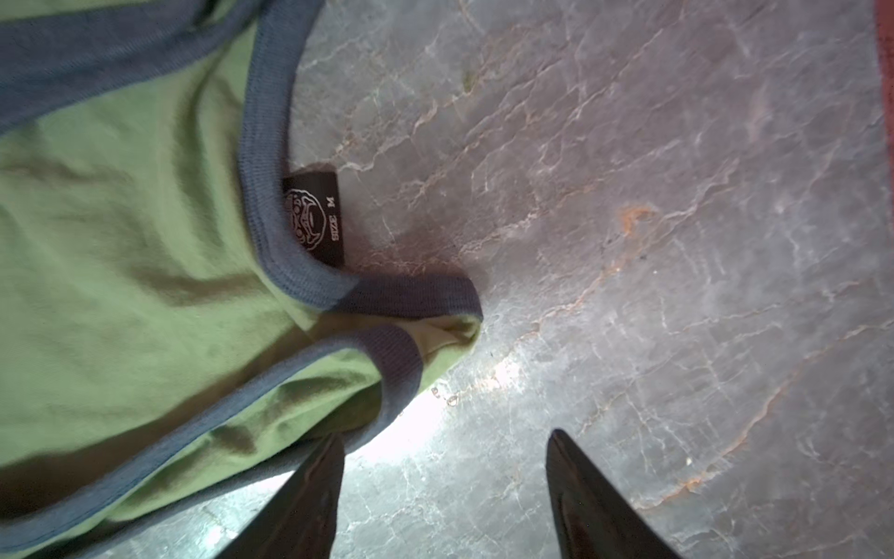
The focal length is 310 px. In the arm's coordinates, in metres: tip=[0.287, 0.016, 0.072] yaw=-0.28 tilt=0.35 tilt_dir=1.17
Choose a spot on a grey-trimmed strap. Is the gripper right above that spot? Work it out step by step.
Grey-trimmed strap: pixel (389, 346)
Spot straight below the gripper: (432, 377)
Offset right in the picture ≈ -0.018 m
Offset up in the picture ≈ 0.019 m
Picture right, in the arm's axes = (cos(yaw), sin(yaw)) = (cos(-0.28), sin(-0.28)) = (0.961, -0.276)
Picture up, in the arm's axes = (-sin(yaw), cos(yaw)) = (0.276, 0.961)
Move = offset right · picture right + offset up · picture up = -0.018 · (0.961, -0.276) + 0.019 · (0.276, 0.961) = (-0.012, 0.023) m
Goal = tip + move = (0.287, 0.016) + (-0.012, 0.023) = (0.275, 0.039) m
Distance to move = √((-0.012)² + 0.023²) = 0.026 m
Lined up (within 0.02 m)? 0.026 ≥ 0.02, so no
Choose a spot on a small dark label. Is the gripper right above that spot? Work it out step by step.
Small dark label: pixel (308, 189)
Spot straight below the gripper: (432, 377)
Offset right in the picture ≈ -0.055 m
Offset up in the picture ≈ 0.079 m
Picture right, in the arm's axes = (cos(yaw), sin(yaw)) = (cos(-0.28), sin(-0.28)) = (0.961, -0.276)
Picture up, in the arm's axes = (-sin(yaw), cos(yaw)) = (0.276, 0.961)
Move = offset right · picture right + offset up · picture up = -0.055 · (0.961, -0.276) + 0.079 · (0.276, 0.961) = (-0.031, 0.091) m
Goal = tip + move = (0.287, 0.016) + (-0.031, 0.091) = (0.256, 0.107) m
Distance to move = √((-0.031)² + 0.091²) = 0.096 m
Lined up (within 0.02 m)? 0.096 ≥ 0.02, so no
